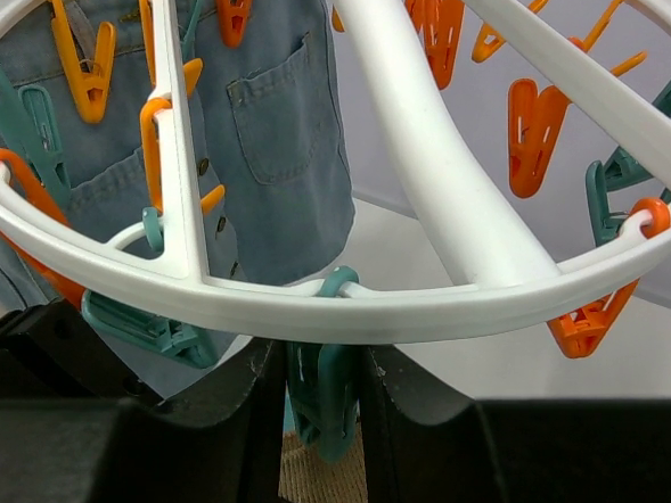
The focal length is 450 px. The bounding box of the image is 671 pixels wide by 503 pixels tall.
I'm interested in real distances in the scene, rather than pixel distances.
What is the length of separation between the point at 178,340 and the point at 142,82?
0.236m

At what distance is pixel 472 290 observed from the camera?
0.105 meters

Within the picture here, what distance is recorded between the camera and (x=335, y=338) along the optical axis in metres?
0.104

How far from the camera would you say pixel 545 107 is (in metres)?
0.209

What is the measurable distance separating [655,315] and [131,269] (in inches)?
30.81

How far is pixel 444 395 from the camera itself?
0.263 feet

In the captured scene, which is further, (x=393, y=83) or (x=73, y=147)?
(x=73, y=147)

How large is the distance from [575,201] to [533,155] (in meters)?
0.551

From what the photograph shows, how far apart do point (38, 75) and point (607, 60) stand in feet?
1.969

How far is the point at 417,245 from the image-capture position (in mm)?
764

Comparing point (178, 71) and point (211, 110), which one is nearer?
point (178, 71)

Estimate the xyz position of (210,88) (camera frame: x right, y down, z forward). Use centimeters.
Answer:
(-10.3, -13.4, 36.2)

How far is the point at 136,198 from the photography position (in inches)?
12.81

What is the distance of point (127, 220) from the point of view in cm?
32.4

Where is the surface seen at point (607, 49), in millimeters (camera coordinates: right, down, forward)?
(328, -243, 540)

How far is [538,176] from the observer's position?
234 mm

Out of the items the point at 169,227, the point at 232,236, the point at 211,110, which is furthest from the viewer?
the point at 232,236

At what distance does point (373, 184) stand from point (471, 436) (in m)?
0.849

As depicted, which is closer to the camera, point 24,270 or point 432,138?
point 432,138

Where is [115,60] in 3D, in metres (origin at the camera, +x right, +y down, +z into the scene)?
(-0.145, -0.126, 0.289)

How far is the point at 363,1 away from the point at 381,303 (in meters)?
0.123

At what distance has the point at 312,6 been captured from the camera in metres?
0.412

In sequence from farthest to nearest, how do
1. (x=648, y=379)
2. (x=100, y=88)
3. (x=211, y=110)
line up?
(x=648, y=379) > (x=211, y=110) > (x=100, y=88)
